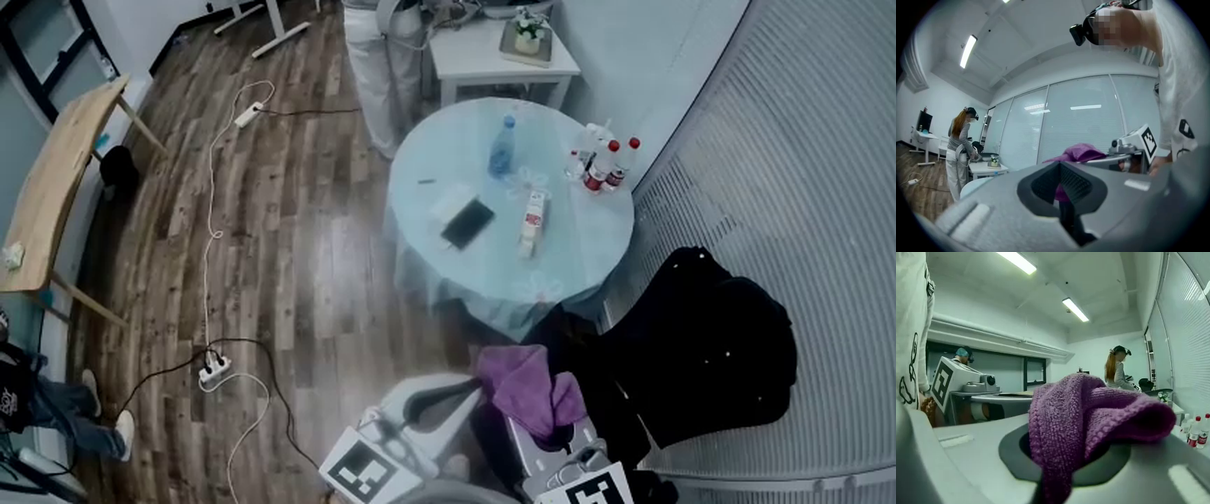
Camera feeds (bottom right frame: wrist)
what is distance of the point at (x=983, y=307) to the camera -> 6.2 feet
The point at (x=1013, y=303) is how far from the camera? -> 7.9 feet
I want to know how far the point at (x=1080, y=258) is from the camera. -> 3.9 feet
For this image, determine the depth of the point at (x=996, y=269). -> 4.5 feet
From the camera, how far is the point at (x=1091, y=319)? -> 11.9 feet
